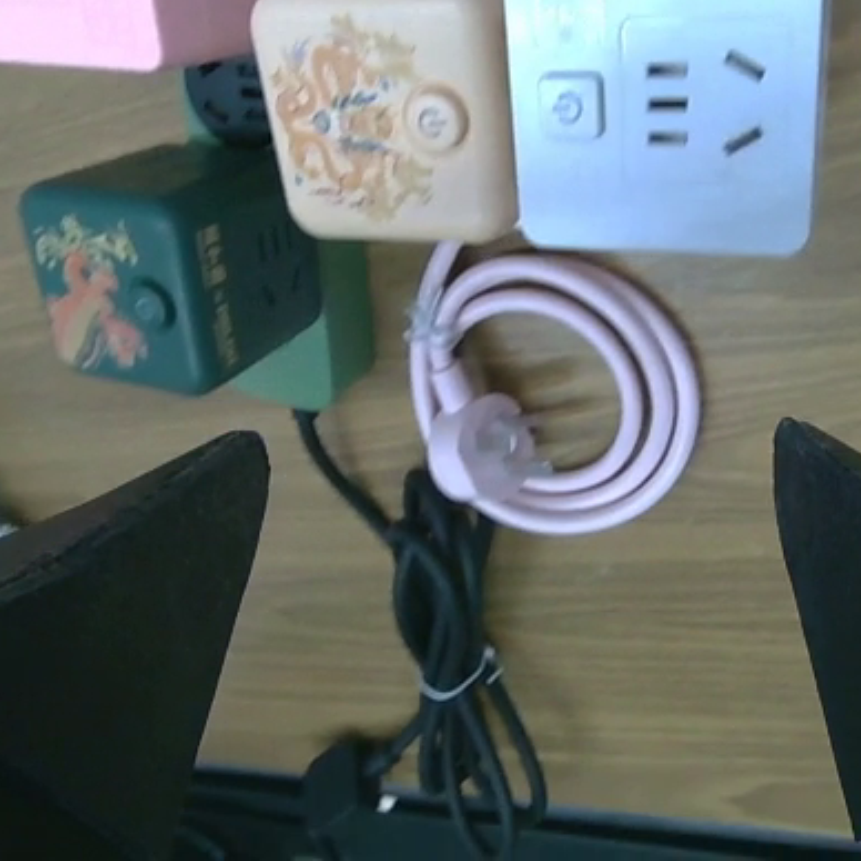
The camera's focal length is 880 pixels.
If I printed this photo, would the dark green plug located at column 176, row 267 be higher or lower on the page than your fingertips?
Higher
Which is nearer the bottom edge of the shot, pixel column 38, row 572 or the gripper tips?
Pixel column 38, row 572
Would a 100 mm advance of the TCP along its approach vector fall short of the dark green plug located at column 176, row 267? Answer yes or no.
No
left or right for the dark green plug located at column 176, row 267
Left
